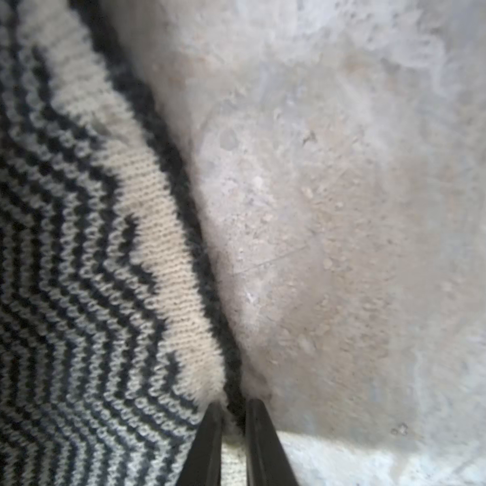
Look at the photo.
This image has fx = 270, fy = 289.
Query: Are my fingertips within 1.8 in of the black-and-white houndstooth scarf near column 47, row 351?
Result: no
